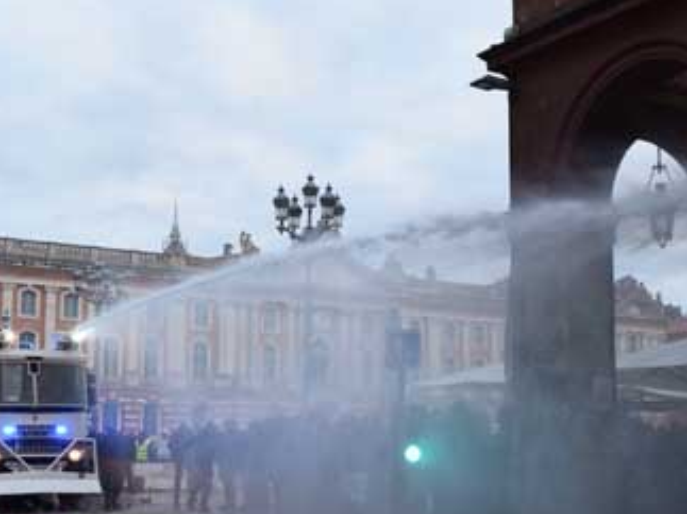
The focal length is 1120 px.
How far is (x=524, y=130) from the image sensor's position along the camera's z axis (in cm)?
1513

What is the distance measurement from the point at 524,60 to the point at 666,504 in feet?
22.2

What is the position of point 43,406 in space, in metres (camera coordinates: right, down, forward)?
(-5.92, 2.96, 21.77)

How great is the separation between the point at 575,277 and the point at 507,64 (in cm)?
312

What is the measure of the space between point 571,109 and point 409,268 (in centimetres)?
338

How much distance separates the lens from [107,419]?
24.8 metres

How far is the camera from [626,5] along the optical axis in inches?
529

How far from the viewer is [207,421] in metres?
22.6

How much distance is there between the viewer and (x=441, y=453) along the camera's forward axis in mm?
14052

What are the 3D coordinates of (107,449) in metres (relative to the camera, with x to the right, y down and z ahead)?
(-5.02, 4.09, 23.45)

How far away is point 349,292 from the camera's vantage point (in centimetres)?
2583

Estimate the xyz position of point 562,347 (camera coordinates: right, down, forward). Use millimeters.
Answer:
(2734, 1138, 14109)

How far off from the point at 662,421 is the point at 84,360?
12327 mm

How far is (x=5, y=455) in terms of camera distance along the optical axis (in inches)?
843

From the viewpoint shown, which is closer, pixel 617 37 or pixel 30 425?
pixel 617 37

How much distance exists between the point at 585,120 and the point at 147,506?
46.1 ft

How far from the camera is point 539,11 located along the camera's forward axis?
1504cm

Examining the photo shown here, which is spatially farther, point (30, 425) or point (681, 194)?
point (30, 425)

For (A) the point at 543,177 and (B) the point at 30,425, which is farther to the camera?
(B) the point at 30,425

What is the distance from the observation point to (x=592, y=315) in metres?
14.3

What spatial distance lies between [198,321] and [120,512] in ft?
191
